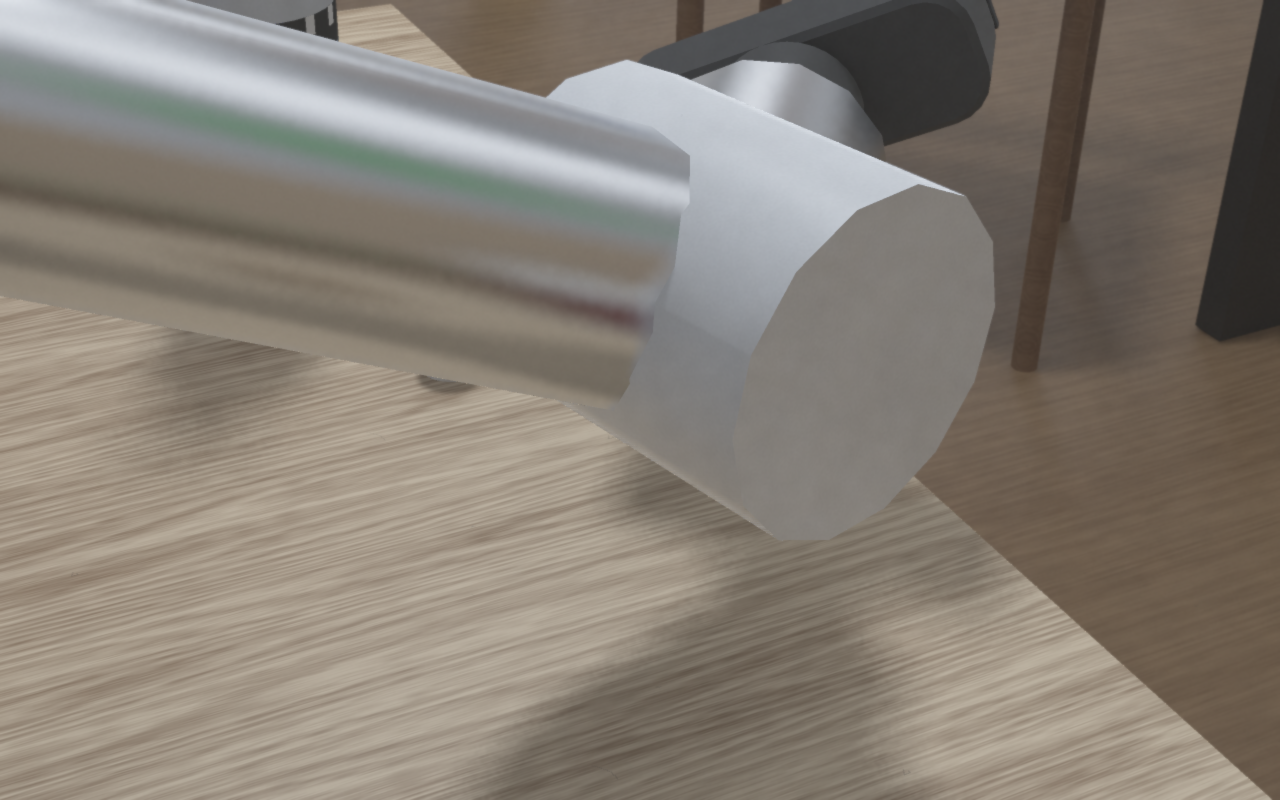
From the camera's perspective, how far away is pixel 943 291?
0.421 m

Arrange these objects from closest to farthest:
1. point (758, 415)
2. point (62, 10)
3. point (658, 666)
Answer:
point (62, 10), point (758, 415), point (658, 666)

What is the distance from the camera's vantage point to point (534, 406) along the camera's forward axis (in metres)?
0.623

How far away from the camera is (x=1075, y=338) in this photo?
193.9 centimetres

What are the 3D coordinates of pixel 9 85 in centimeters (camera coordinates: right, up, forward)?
(-11.9, 5.9, 33.5)

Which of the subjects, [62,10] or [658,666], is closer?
[62,10]

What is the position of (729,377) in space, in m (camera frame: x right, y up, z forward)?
(0.019, 0.005, 0.386)

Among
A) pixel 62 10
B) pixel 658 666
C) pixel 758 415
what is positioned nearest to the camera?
pixel 62 10

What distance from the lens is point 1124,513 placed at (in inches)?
65.29

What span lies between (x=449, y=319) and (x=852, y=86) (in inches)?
7.51

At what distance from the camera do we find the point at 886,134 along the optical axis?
54.0 centimetres

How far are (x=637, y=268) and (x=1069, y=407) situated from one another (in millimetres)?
1489

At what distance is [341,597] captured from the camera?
0.530 meters

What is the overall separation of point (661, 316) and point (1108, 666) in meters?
0.195

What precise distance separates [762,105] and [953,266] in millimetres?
73

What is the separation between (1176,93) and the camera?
255.3 cm

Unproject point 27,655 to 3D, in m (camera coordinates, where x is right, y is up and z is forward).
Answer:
(-0.174, -0.073, 0.504)

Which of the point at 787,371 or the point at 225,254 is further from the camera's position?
the point at 787,371

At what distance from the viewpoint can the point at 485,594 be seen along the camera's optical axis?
1.746 feet

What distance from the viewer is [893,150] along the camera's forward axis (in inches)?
92.97

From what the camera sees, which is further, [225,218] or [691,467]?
[691,467]

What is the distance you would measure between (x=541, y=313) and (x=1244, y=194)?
1.611m

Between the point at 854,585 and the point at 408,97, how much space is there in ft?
0.759
